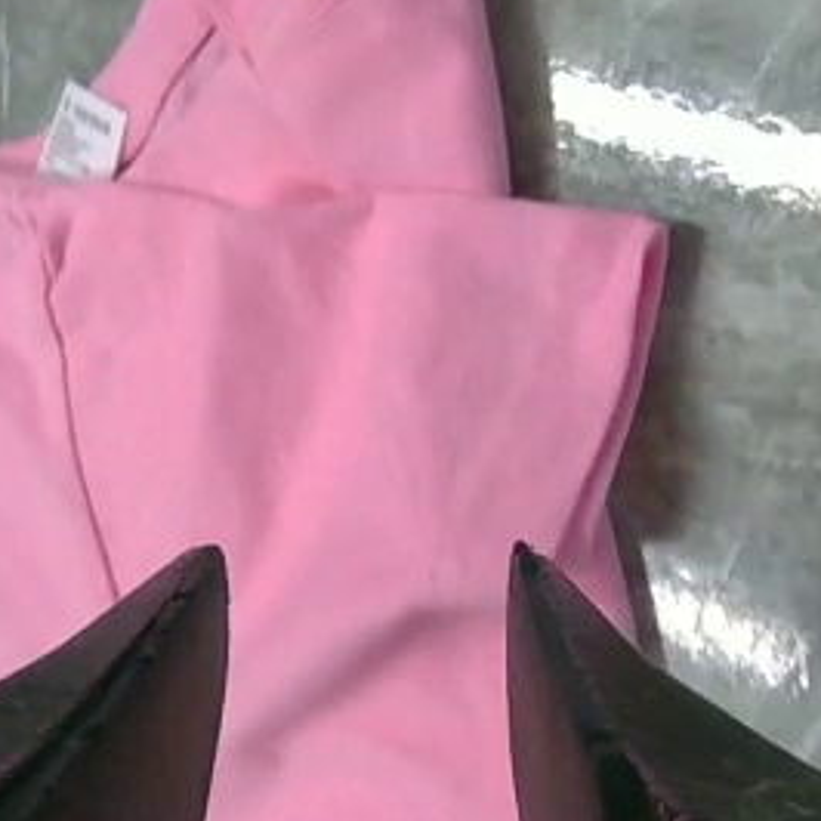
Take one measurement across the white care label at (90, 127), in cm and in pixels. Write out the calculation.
Real span ≈ 2.1 cm
Opposite edges: (72, 178), (101, 100)
Span in pixels = sqrt((101 - 72)^2 + (178 - 100)^2) = 83 px
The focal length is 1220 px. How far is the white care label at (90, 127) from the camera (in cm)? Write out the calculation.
Depth = focal length * real span / span in pixels = 1220 * 2.1 / 83 = 30.9 cm
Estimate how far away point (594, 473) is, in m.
0.225
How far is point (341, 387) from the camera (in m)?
0.254
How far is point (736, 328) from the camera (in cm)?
21.8
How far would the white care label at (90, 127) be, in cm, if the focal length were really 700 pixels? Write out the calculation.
Depth = focal length * real span / span in pixels = 700 * 2.1 / 83 = 17.7 cm
